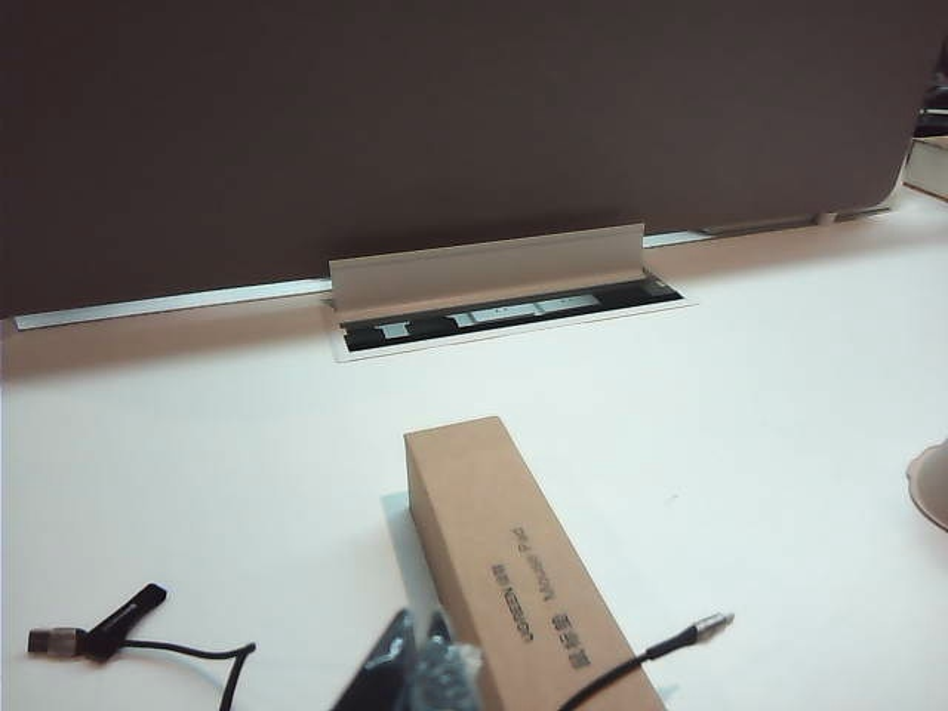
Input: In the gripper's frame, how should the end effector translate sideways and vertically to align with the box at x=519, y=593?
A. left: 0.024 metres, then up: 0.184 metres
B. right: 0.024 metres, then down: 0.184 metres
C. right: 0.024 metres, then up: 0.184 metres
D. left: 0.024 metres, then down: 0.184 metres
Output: B
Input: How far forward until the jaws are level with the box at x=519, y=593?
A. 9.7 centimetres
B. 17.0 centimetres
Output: B
